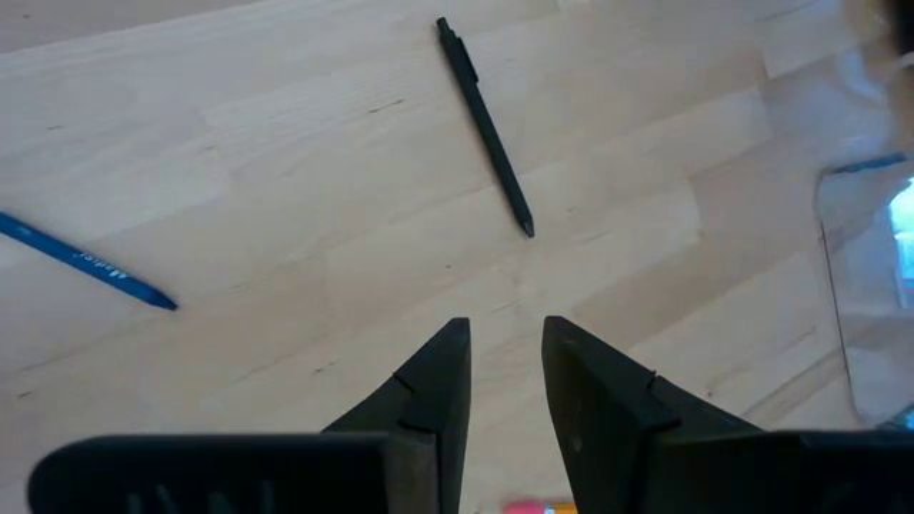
To get the tool pointing straight at the black pen at (452, 43), which way do I go and by how much, in centimeters? Digits only. Positive means right and up.
-1.7, 8.4
Could you estimate how far the black pen at (452, 43) is from the camera, in centimeters? Digits only.
28.3
